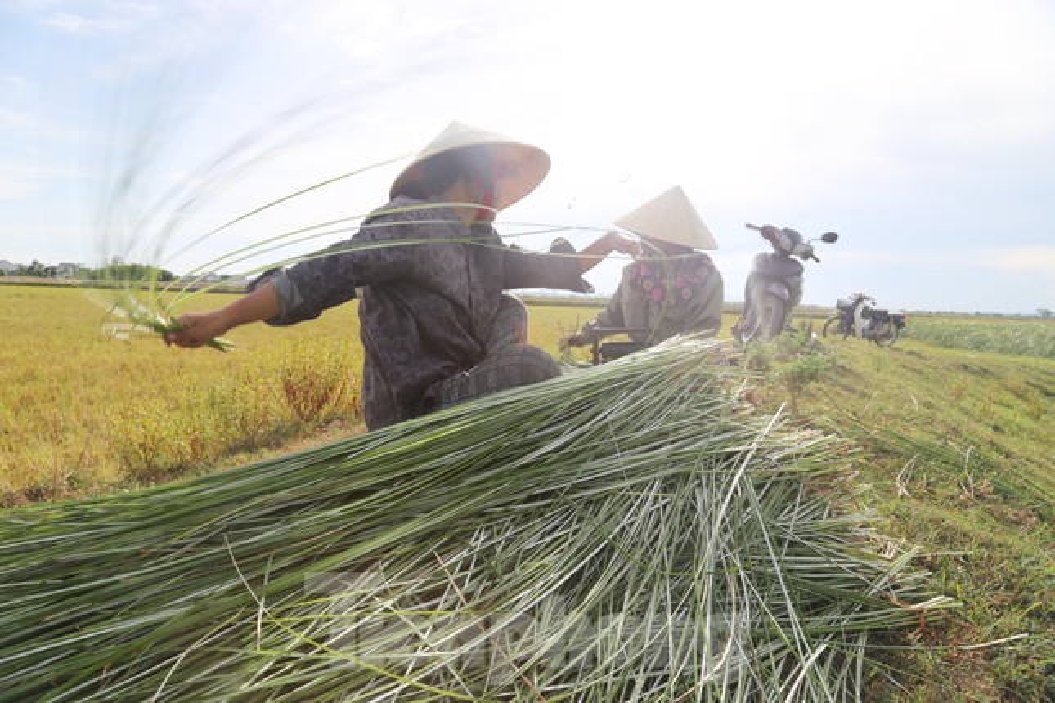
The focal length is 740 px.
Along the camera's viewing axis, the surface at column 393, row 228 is 6.3 ft out.
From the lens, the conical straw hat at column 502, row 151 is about 7.3 ft away.
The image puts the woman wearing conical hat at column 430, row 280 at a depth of 6.6 ft.
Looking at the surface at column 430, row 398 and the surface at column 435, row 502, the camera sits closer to the surface at column 435, row 502.
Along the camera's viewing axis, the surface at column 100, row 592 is 4.7 ft out.
